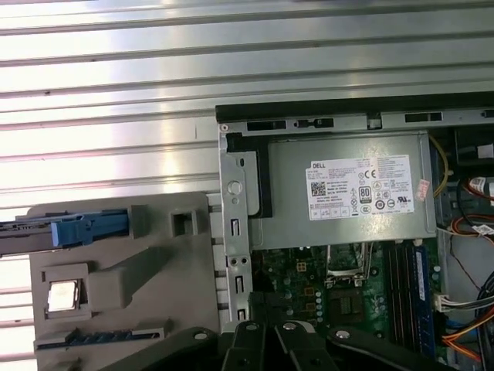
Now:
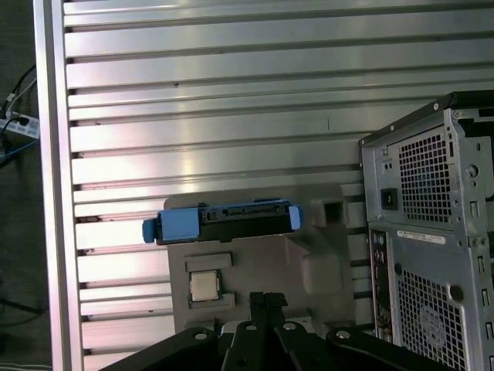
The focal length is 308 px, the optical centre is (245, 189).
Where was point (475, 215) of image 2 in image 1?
[236, 233]
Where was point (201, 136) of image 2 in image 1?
[69, 145]
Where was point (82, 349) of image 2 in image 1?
out of view
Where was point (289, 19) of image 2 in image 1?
[161, 26]
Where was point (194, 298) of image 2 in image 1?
[51, 309]
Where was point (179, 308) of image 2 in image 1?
[39, 318]
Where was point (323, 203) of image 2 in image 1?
[172, 214]
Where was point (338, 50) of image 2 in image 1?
[210, 57]
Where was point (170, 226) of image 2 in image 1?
out of view
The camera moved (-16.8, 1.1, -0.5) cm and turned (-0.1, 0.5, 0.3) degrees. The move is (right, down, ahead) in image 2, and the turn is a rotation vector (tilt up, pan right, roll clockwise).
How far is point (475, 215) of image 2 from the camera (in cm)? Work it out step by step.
Same point in image 1: (236, 233)
Lens distortion: small
Without the rotation = (236, 233) rotated by (0.1, -0.5, -0.3) degrees = (234, 233)
Parallax in x = 234 - 475 = -241 px
Pixels from centre = 234 - 245 = -11 px
Depth = (focal length * move right - pixels from centre * move ahead) / parallax = (308 * (-16.8) - (-11) * (-0.5)) / (-241) = (-5174.4 - 5.5) / (-241) = -5179.9 / (-241) = 21.5 cm
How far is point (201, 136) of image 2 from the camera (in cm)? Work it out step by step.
Same point in image 1: (69, 145)
Lens distortion: small
Without the rotation = (69, 145) rotated by (0.1, -0.5, -0.3) degrees = (65, 145)
Parallax in x = 65 - 201 = -136 px
Pixels from centre = 65 - 245 = -180 px
Depth = (focal length * move right - pixels from centre * move ahead) / parallax = (308 * (-16.8) - (-180) * (-0.5)) / (-136) = (-5174.4 - 90) / (-136) = -5264.4 / (-136) = 38.7 cm
